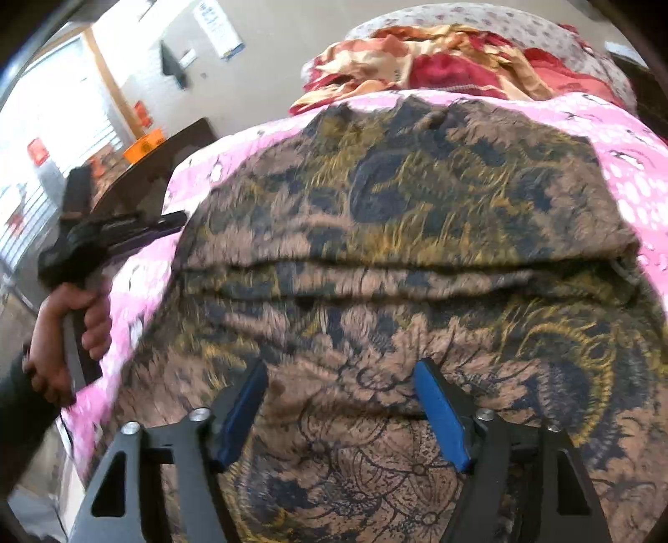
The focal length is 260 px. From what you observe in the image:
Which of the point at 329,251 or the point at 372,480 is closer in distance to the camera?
the point at 372,480

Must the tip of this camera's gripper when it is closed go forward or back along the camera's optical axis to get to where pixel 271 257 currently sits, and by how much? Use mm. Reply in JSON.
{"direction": "forward", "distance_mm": 50}

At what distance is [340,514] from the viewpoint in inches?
3.04

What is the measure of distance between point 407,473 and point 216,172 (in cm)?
44.3

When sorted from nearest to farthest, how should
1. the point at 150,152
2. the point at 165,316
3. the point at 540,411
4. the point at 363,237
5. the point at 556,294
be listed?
the point at 540,411
the point at 556,294
the point at 363,237
the point at 165,316
the point at 150,152

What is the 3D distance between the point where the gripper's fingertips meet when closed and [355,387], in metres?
0.021

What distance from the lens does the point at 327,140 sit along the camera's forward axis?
0.239 metres

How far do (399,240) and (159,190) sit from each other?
167.3 cm

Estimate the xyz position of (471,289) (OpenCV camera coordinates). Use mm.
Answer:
(72, -3, 123)

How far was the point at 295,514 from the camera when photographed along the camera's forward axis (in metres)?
0.080

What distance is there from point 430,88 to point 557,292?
0.677 meters

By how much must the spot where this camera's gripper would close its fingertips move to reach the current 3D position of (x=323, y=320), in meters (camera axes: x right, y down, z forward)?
(-0.008, -0.022, 0.021)

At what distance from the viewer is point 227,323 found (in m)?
0.173

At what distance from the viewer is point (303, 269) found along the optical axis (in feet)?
0.547

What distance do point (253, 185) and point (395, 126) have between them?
176 millimetres

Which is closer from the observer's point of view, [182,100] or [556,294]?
[556,294]

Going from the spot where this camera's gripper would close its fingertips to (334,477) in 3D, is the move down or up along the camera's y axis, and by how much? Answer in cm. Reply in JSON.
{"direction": "down", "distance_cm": 4.0}

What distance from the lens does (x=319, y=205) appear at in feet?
0.651

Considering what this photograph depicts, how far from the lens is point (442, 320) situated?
0.408ft

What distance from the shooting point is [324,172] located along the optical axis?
226mm

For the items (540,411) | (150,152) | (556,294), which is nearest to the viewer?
(540,411)

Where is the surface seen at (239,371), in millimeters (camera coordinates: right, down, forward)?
(-58, 45, 141)

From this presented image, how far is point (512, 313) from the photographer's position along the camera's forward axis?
0.112m

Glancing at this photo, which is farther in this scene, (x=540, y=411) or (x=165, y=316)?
(x=165, y=316)

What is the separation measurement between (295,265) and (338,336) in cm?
6.1

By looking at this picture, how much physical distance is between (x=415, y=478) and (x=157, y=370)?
20.9 cm

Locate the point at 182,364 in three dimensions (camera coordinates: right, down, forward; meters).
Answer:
(-0.116, 0.052, 0.165)
